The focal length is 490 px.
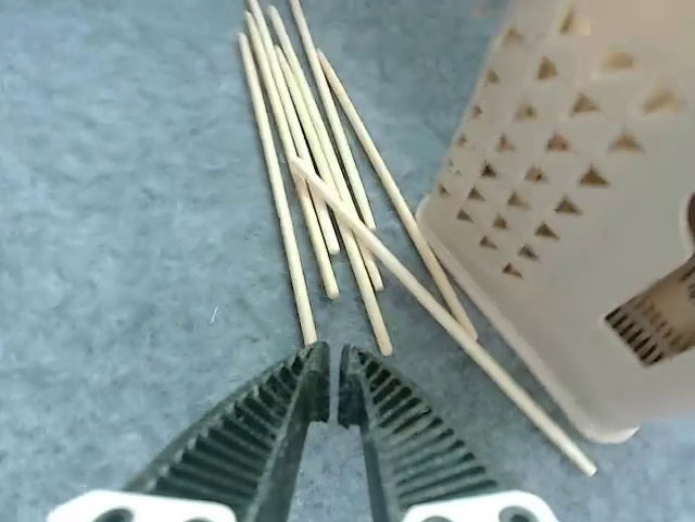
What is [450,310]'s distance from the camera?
23.1 centimetres

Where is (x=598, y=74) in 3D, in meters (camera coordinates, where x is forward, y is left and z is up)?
(0.133, -0.064, 0.051)

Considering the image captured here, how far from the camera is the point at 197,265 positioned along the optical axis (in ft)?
0.72

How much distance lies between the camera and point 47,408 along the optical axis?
0.18 meters

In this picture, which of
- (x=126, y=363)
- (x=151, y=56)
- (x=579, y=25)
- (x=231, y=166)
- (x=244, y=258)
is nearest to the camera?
(x=579, y=25)

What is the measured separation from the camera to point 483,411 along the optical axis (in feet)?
0.70

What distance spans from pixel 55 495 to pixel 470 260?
18.7 cm

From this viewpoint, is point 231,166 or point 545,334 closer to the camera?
point 545,334

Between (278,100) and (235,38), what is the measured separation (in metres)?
0.06

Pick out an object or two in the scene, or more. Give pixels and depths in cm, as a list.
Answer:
- basket (576, 208): 16.2 cm

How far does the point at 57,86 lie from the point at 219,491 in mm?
251

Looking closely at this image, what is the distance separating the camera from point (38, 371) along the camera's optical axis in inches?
7.47

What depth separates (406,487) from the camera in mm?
81

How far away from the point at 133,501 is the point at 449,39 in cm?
32.6

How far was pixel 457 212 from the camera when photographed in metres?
0.22

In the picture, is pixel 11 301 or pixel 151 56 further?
pixel 151 56

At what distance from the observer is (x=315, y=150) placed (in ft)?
0.84

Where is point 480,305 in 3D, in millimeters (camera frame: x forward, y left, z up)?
(232, -57, -20)
